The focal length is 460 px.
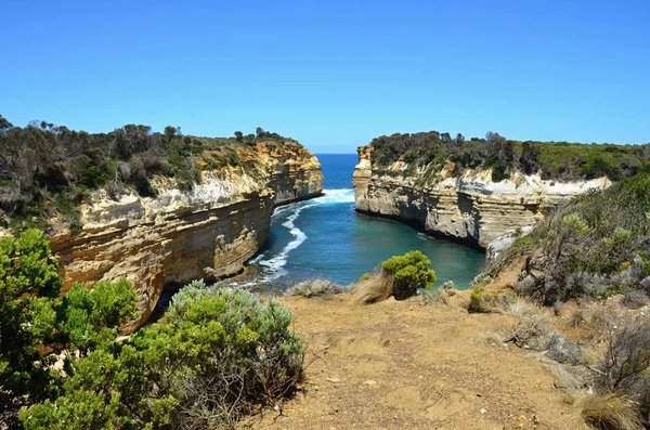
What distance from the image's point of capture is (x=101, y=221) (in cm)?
1814

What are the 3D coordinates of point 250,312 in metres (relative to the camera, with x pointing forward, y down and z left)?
(7.09, 1.51, 1.15)

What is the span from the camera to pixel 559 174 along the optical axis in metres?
34.6

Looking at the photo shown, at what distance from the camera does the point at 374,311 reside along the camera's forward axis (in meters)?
11.7

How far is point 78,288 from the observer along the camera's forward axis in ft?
18.5

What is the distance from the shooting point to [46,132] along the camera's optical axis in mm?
21297

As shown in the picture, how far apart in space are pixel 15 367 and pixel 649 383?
25.0 feet

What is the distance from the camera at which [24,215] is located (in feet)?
52.1

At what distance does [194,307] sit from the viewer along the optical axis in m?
6.35

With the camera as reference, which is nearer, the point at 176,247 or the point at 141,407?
the point at 141,407

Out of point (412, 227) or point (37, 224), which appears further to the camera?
point (412, 227)

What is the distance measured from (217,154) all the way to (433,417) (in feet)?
86.1

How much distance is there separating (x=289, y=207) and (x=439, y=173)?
75.9 feet

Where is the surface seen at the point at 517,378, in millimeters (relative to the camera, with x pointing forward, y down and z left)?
(7188, 2560, -3009)

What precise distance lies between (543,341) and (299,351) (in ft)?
14.8

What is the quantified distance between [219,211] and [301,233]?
15.5 m

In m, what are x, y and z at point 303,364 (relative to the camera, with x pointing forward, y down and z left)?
(7.95, 2.59, 0.37)

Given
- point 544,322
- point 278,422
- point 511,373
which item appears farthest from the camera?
point 544,322

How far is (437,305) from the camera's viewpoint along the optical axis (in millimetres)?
11641

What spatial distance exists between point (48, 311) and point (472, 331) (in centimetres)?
751

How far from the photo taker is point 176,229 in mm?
22266

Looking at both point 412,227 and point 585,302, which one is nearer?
point 585,302

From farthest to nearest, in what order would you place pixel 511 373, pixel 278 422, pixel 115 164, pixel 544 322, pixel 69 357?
1. pixel 115 164
2. pixel 544 322
3. pixel 511 373
4. pixel 278 422
5. pixel 69 357
